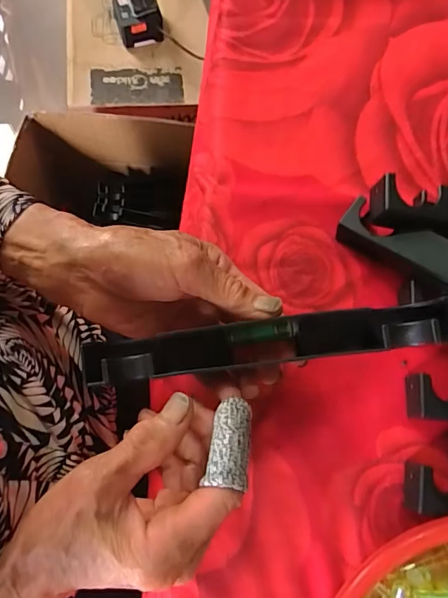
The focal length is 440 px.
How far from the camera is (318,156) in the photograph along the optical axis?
385 millimetres

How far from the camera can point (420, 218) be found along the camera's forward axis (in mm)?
320

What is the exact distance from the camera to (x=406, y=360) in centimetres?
32.4

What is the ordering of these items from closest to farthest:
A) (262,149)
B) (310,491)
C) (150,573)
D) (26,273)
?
(150,573) < (26,273) < (310,491) < (262,149)

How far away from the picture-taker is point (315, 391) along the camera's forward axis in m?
0.312

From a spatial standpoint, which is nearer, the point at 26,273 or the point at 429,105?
the point at 26,273

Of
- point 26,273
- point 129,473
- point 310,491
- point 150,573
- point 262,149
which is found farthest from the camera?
point 262,149

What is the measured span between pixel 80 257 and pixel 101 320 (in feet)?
0.129

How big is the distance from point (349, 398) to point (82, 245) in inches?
8.22

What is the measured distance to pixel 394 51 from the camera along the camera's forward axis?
423mm

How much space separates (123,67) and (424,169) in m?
0.607

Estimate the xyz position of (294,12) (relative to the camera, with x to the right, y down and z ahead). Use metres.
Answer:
(0.065, -0.269, 0.432)

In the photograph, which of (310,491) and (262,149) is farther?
(262,149)

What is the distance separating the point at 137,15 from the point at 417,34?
0.519m

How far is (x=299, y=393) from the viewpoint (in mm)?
310

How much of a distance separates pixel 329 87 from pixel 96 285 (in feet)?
0.968

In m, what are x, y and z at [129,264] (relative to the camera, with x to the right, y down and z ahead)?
(-0.051, -0.018, 0.235)

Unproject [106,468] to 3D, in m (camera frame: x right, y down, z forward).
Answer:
(-0.055, 0.079, 0.196)

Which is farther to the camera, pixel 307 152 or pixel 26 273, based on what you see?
pixel 307 152

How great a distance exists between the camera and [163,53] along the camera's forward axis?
2.636ft

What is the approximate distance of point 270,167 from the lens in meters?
0.379

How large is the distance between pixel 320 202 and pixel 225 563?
27.6 centimetres

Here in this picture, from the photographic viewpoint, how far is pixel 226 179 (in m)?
0.370
